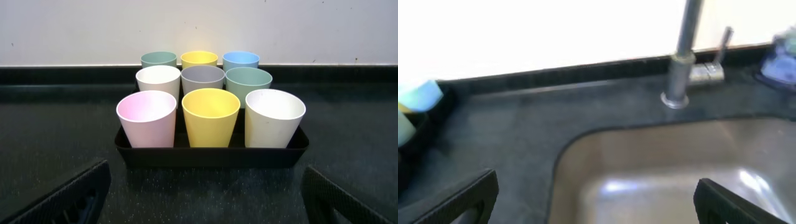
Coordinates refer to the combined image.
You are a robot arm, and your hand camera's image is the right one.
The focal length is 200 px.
Input: How much extra distance from the camera does the spot at pixel (495, 57) have compared with the spot at pixel (583, 141)?
a) 2.6 centimeters
b) 5.7 centimeters
Output: b)
Input: How much extra distance from the camera does the spot at pixel (433, 45) have compared with the spot at pixel (565, 200)?
a) 6.7 centimeters
b) 9.9 centimeters
Output: a)
Input: What's the depth of the spot at pixel (462, 128) in this frame?
a) 80.3 centimeters
b) 40.8 centimeters
Output: b)
Input: Tell me how far into the scene the spot at pixel (623, 120) sits, measured from the camera.
a) 75.9 centimeters
b) 36.7 centimeters
c) 156.7 centimeters
d) 17.8 centimeters
Output: b)
Input: Find the distance between the spot at pixel (565, 200) and the spot at pixel (495, 57).
a) 17.2 centimeters
b) 31.6 centimeters
Output: b)
Input: Checking: how far is the spot at pixel (536, 23) from my camera right now?
a) 37.7 centimeters
b) 75.5 centimeters
Output: a)
